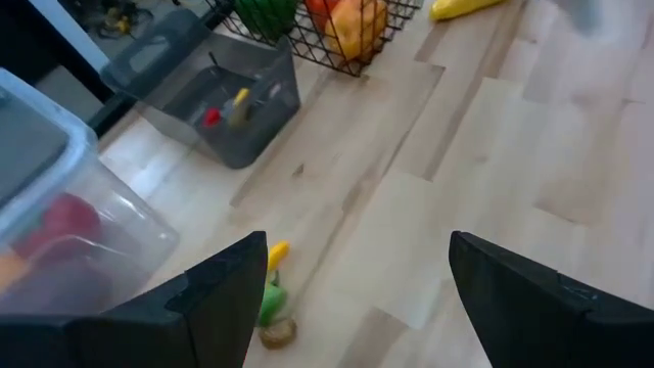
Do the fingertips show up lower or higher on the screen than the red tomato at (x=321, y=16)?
lower
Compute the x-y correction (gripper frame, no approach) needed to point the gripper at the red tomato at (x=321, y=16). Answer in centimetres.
2.3 cm to the left, 11.7 cm up
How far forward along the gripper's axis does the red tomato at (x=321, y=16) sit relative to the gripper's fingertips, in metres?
0.380 m
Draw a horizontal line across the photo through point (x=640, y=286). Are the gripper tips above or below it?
above
